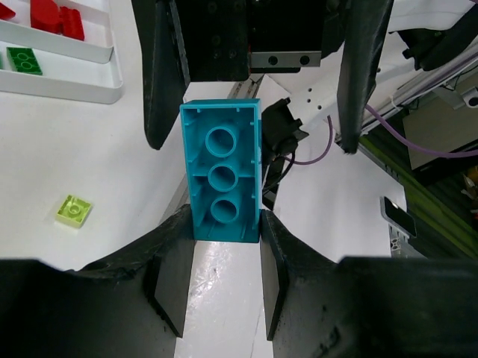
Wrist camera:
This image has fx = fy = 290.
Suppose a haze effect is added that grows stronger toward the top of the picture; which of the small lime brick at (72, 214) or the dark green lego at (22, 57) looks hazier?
The dark green lego
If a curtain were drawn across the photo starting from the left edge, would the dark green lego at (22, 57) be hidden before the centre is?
Yes
